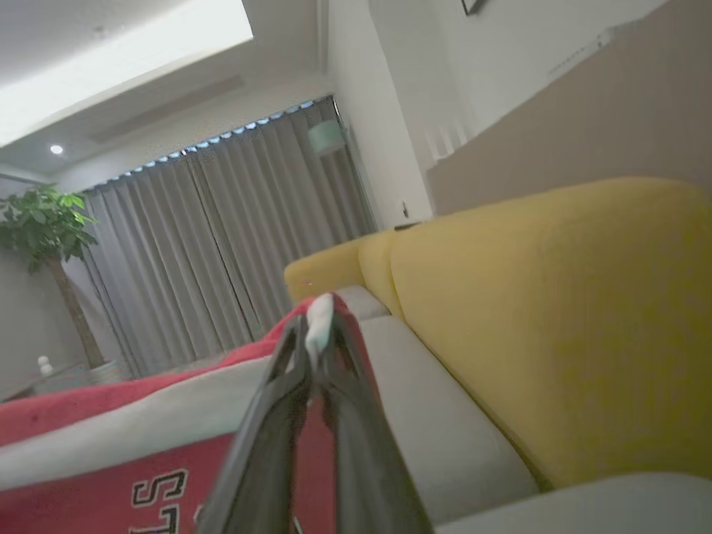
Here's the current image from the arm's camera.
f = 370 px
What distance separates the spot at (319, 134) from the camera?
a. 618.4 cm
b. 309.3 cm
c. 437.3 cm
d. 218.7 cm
b.
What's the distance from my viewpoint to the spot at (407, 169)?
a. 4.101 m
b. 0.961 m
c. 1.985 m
c.
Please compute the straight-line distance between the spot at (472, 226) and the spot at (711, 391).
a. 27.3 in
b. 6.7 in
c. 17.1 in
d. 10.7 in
c.
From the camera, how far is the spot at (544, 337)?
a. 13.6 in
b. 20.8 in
b.
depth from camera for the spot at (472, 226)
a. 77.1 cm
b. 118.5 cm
a.
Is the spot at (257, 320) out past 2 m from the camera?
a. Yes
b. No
a.
